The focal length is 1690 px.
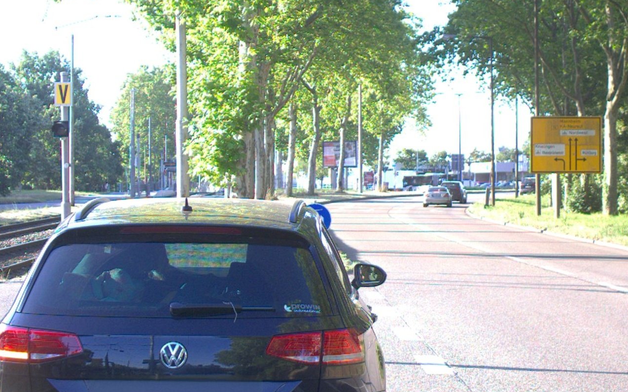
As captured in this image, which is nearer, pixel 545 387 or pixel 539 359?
pixel 545 387

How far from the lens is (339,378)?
6.76 metres

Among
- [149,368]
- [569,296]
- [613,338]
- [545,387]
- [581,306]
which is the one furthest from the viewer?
[569,296]

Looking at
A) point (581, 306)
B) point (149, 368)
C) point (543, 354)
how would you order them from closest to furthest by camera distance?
point (149, 368) → point (543, 354) → point (581, 306)

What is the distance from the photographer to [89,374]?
261 inches

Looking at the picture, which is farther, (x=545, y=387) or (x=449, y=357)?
(x=449, y=357)

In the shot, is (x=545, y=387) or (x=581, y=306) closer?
(x=545, y=387)

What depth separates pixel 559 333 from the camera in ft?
58.1

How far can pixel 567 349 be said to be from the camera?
627 inches

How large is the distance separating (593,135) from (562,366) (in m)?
53.9

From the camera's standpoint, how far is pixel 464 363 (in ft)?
47.6

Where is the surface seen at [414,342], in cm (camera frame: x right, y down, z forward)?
(98, 141, 1641)

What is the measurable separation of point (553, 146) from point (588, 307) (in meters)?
46.3

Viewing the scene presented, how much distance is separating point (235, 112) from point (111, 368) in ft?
113

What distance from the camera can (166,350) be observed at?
20.8ft

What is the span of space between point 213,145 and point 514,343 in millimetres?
24908

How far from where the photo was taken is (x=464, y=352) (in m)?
15.4

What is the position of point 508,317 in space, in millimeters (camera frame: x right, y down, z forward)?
(2284, 1415, 19864)

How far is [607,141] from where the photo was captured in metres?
67.6

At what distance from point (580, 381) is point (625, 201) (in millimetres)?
60196

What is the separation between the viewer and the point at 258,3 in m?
41.9

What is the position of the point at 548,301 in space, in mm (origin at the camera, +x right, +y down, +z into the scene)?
(3133, 1403, 22619)

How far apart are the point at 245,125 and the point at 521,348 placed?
25093mm
